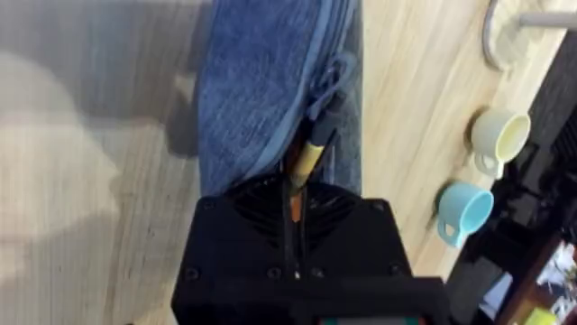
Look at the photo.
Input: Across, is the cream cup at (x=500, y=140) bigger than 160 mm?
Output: No
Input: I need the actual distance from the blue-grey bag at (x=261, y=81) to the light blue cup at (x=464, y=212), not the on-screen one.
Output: Around 297 mm.
